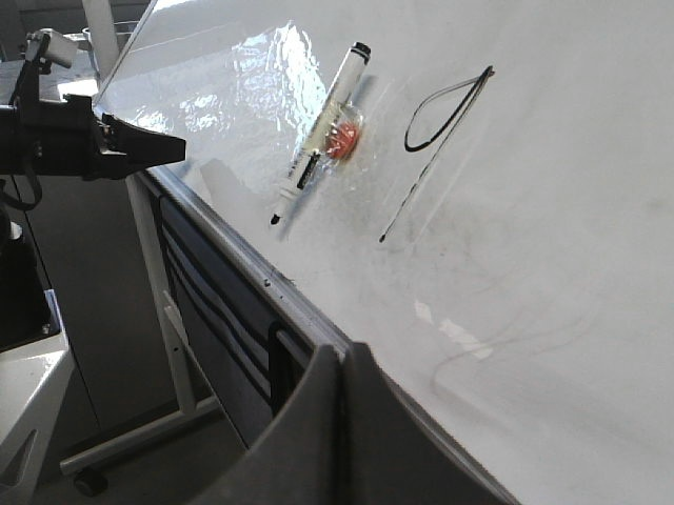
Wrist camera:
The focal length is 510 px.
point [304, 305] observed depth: 33 cm
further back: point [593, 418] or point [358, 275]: point [358, 275]
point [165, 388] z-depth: 125 cm
